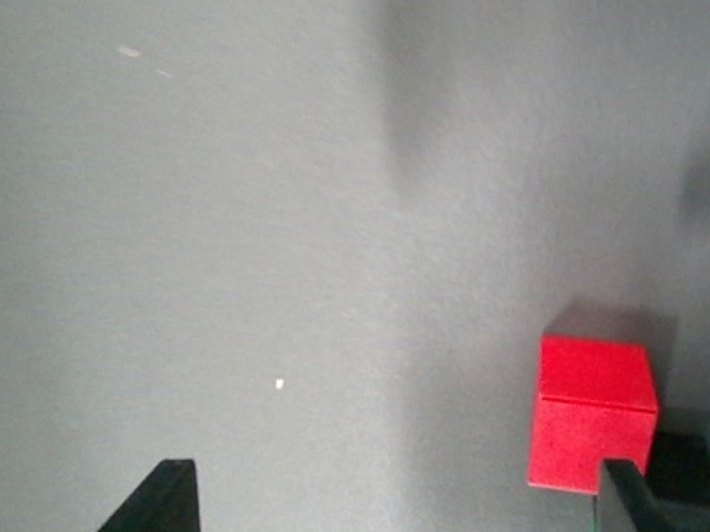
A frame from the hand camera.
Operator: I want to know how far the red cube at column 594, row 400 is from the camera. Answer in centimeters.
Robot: Its depth is about 19.2 cm.
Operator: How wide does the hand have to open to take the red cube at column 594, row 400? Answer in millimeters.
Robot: Probably around 34 mm.
